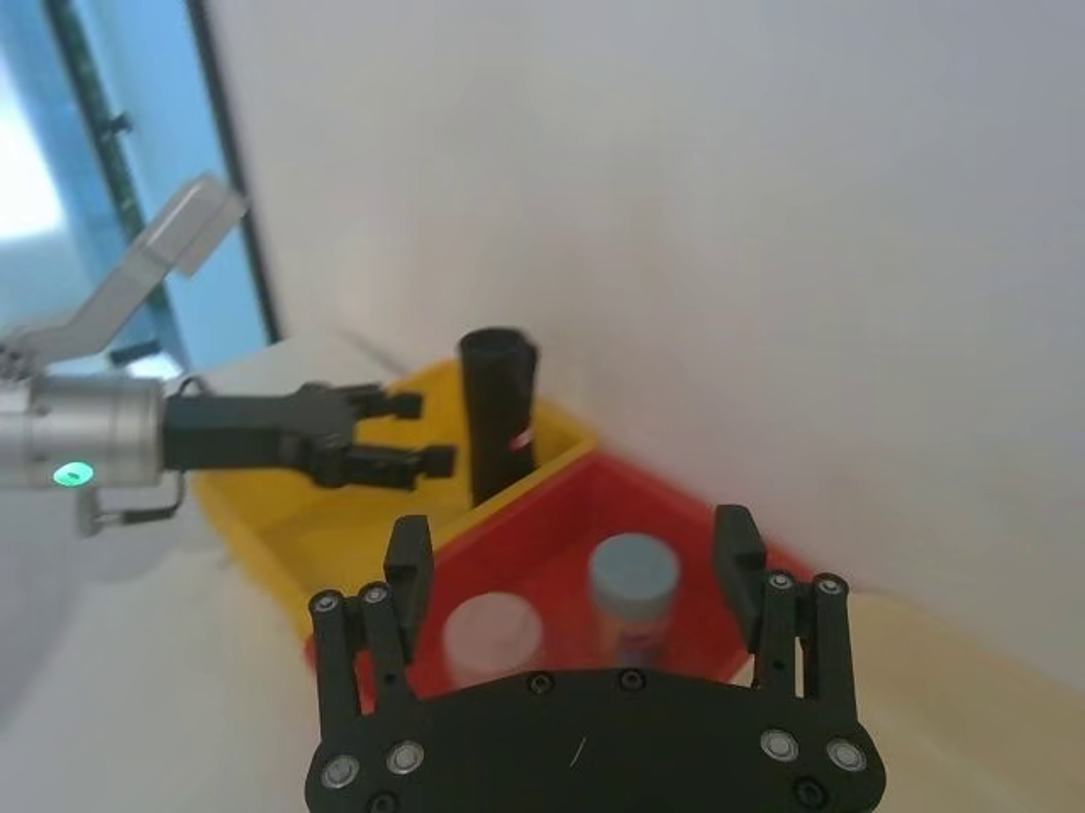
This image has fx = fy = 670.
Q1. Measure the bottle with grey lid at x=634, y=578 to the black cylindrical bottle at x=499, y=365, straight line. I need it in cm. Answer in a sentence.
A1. The actual distance between the bottle with grey lid at x=634, y=578 and the black cylindrical bottle at x=499, y=365 is close to 15.2 centimeters.

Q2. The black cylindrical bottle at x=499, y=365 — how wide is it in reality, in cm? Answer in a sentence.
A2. Side to side, the width of the black cylindrical bottle at x=499, y=365 is about 4.3 centimeters.

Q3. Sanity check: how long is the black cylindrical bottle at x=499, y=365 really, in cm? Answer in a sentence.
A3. Judging from the image, the black cylindrical bottle at x=499, y=365 is about 11.1 centimeters long.

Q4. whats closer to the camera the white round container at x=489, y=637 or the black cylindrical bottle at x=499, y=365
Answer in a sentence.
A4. In the comparison between the white round container at x=489, y=637 and the black cylindrical bottle at x=499, y=365, the closer to the camera is the white round container.

